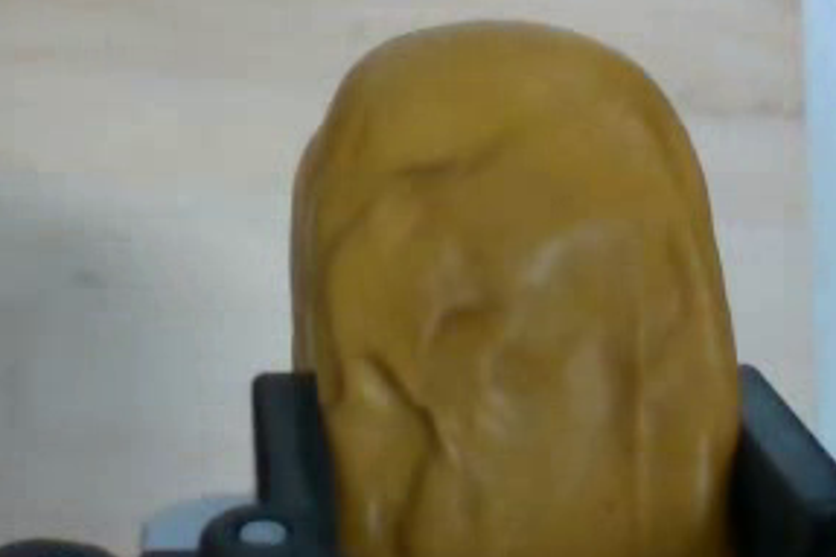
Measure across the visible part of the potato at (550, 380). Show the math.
Real size: about 4.2 cm
Edge pixels: (318, 396), (734, 369)
Size in the image = sqrt((734 - 318)^2 + (396 - 369)^2) = 417 px
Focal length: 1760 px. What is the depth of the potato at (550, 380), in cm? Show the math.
Depth = focal length * real size / size in the image = 1760 * 4.2 / 417 = 17.7 cm
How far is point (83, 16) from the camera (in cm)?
35.1
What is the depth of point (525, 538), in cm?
17.1
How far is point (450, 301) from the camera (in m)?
0.178
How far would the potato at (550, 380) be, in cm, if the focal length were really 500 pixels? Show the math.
Depth = focal length * real size / size in the image = 500 * 4.2 / 417 = 5.0 cm
